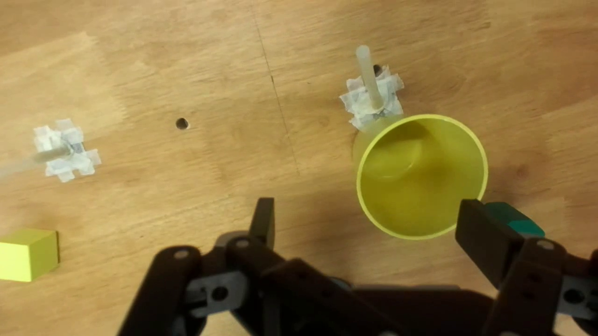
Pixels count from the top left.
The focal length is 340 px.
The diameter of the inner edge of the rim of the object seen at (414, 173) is 2.8 in.
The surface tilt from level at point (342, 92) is 0 degrees.
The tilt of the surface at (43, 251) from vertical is 10 degrees.
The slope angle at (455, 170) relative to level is 87 degrees.
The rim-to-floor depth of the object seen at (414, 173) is 3.1 in.
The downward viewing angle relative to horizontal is 74 degrees.
